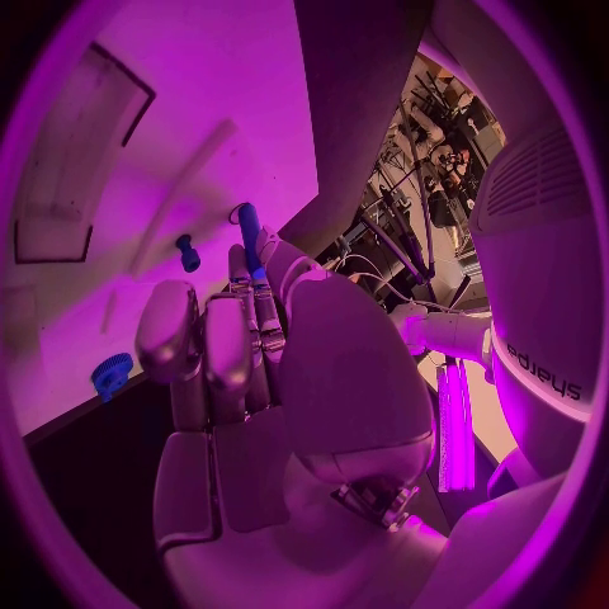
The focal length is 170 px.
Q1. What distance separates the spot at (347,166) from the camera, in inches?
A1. around 8.3 inches

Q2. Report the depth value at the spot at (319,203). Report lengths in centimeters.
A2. around 25.7 centimeters

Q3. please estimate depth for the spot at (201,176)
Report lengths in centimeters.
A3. around 8.1 centimeters

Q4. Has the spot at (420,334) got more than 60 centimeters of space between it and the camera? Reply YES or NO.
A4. NO

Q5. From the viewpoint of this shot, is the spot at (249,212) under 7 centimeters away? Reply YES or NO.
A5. NO

